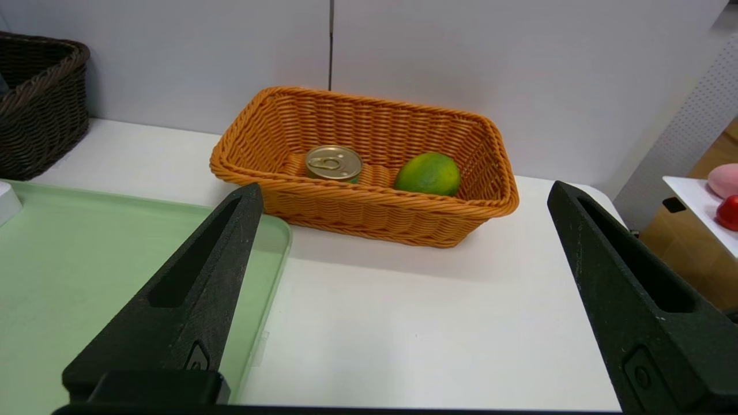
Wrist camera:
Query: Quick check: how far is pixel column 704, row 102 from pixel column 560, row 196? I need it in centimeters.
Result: About 137.2 cm
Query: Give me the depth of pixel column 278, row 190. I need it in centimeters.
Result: About 34.6 cm
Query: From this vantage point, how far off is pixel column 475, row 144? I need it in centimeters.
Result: About 47.2 cm
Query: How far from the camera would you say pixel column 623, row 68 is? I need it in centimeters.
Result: About 44.1 cm
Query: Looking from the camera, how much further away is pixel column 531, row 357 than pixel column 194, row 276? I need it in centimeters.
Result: About 24.5 cm
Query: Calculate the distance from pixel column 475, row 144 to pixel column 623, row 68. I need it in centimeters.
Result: About 19.2 cm
